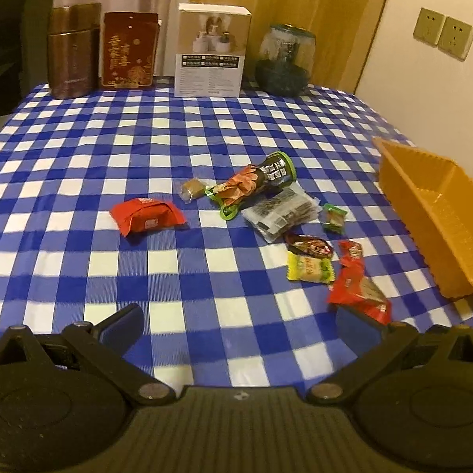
<question>For the longest reach from an image edge to the yellow candy packet @ column 308, row 269, should the arm enter from the right or left edge?</question>
<answer>left</answer>
<question>Would sliding the yellow candy packet @ column 308, row 269 a little rightward in the image bring it nearer to the brown canister?</question>
<answer>no</answer>
